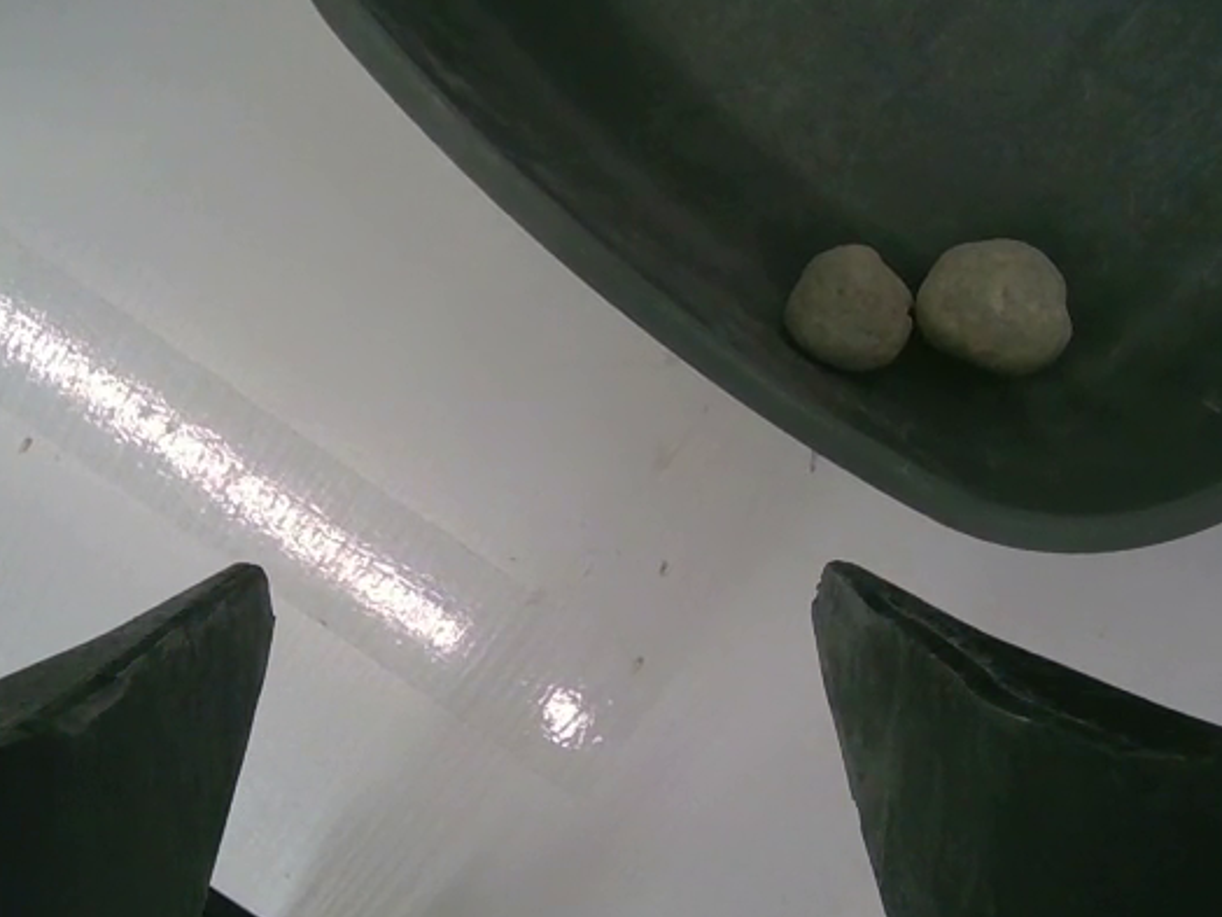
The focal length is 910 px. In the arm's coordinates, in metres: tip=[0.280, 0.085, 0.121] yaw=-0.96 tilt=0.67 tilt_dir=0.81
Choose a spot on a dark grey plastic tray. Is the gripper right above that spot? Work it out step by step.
Dark grey plastic tray: pixel (700, 101)
Going straight down, the gripper lands at: (599, 443)
Gap right in the picture ≈ 0.024 m
Gap up in the picture ≈ 0.090 m
Picture right, in the arm's axes = (cos(yaw), sin(yaw)) = (cos(-0.96), sin(-0.96)) = (0.574, -0.819)
Picture up, in the arm's axes = (-sin(yaw), cos(yaw)) = (0.819, 0.574)
Move = gap right * picture right + gap up * picture up = 0.024 * (0.574, -0.819) + 0.090 * (0.819, 0.574) = (0.087, 0.032) m
Goal = tip + move = (0.280, 0.085) + (0.087, 0.032) = (0.367, 0.117) m
Length of the move = sqrt(0.087^2 + 0.032^2) = 0.093 m
Lined up (within 0.02 m)? 0.093 >= 0.02, so no
